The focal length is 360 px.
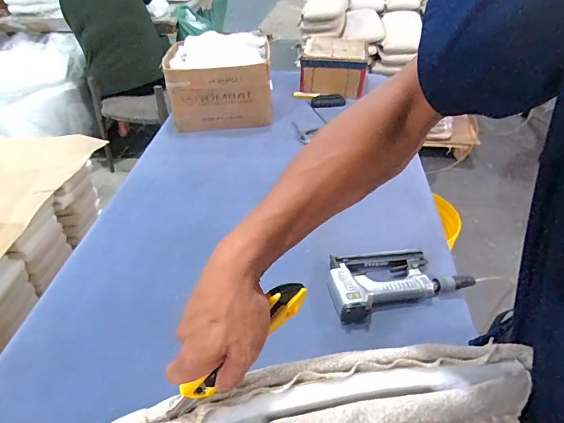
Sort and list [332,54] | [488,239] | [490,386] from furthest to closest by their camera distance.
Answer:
[488,239] > [332,54] > [490,386]

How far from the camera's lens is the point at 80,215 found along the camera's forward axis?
135.8 centimetres

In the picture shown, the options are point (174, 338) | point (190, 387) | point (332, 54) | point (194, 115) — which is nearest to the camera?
point (190, 387)

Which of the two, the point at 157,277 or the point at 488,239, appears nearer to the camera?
the point at 157,277

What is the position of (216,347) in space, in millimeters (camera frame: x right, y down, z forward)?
(-51, 105, 275)

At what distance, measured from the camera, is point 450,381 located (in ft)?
1.143

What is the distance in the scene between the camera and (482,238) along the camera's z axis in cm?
188.6

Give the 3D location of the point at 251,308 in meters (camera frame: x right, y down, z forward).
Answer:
(-0.025, 0.076, 0.282)

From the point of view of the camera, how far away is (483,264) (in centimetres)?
177.4

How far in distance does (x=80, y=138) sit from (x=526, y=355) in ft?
4.354

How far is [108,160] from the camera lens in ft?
7.407

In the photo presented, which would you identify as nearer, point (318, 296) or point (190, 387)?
point (190, 387)

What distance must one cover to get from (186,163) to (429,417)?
832mm

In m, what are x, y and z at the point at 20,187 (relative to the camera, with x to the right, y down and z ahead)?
(-0.795, -0.072, 1.020)

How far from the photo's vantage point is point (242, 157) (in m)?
1.010

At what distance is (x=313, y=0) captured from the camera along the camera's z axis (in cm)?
202.9

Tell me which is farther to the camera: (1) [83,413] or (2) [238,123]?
(2) [238,123]

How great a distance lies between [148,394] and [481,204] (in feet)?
6.738

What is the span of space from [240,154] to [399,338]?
628mm

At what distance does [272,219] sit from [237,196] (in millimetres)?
620

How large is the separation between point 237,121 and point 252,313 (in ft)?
2.881

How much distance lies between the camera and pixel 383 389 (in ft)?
1.126

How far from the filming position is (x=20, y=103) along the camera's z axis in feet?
6.270
